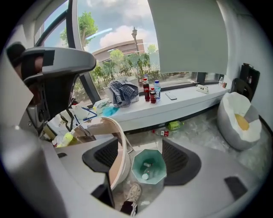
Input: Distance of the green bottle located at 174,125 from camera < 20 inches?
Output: no
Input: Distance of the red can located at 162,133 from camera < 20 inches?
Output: no
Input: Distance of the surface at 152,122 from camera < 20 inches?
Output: no
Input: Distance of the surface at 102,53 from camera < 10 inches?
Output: no
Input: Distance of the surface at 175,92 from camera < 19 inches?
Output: no
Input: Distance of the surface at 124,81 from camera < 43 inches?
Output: yes
